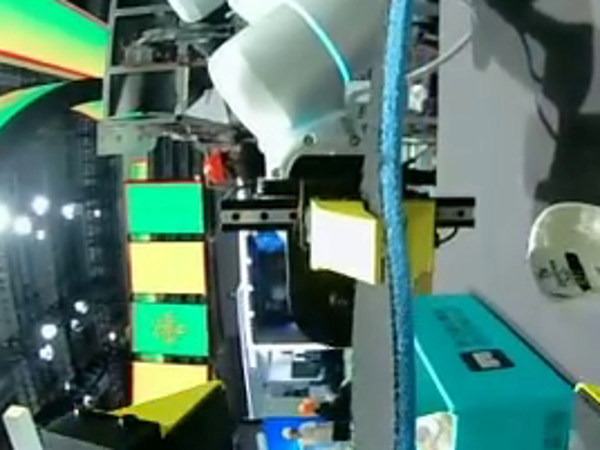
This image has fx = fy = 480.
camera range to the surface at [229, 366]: 7.14 m
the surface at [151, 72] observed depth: 2.24 m
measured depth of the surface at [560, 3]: 0.43 m
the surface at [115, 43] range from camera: 2.20 m
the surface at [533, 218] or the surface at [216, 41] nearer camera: the surface at [533, 218]
